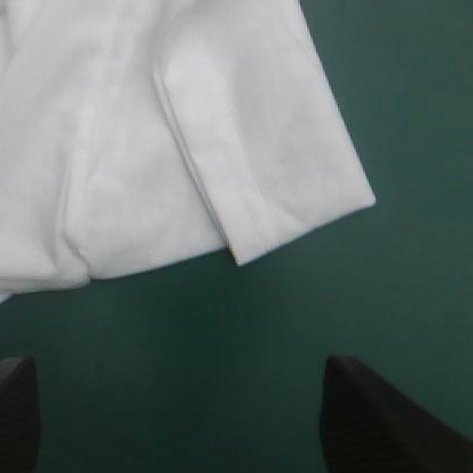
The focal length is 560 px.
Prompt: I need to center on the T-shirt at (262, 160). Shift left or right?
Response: right

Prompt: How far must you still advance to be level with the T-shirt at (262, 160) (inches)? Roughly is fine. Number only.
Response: 6

